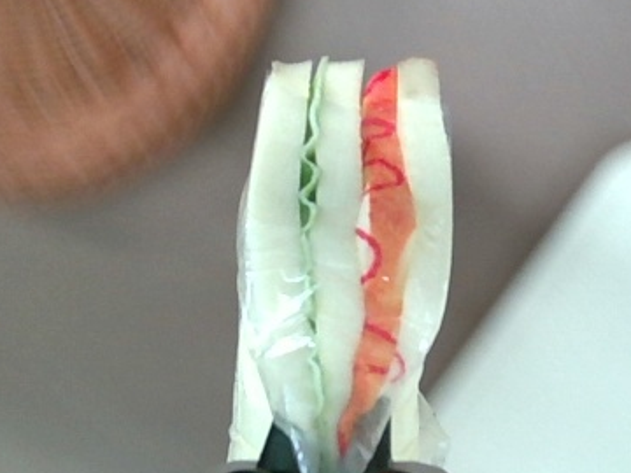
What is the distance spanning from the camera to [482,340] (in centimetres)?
38.0

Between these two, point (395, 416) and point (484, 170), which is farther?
point (484, 170)

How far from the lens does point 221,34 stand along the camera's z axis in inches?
11.70

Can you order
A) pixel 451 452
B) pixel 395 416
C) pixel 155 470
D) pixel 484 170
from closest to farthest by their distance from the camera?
pixel 395 416 → pixel 484 170 → pixel 451 452 → pixel 155 470

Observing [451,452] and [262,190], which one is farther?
[451,452]

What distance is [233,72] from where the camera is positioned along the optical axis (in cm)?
35.6

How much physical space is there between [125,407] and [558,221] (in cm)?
28.3

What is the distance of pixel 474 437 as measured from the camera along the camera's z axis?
40.0cm

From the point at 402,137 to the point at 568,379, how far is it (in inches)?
11.00

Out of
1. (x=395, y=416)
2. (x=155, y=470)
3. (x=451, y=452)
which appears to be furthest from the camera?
(x=155, y=470)

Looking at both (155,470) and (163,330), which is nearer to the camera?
(163,330)

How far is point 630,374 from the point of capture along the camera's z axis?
0.371m

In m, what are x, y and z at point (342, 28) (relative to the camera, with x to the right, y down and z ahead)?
(0.014, -0.105, 0.341)

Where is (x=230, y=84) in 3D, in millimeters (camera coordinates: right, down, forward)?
(-44, -79, 359)

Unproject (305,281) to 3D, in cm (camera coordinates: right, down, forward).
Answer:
(-0.2, 0.9, 13.7)

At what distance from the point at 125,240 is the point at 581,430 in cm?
28.5

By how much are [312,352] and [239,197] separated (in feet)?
0.835

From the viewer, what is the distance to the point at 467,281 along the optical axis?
0.373 metres

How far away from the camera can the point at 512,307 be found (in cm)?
37.1

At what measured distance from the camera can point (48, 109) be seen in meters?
0.357

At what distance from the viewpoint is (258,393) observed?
138mm

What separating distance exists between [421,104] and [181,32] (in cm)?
20.2
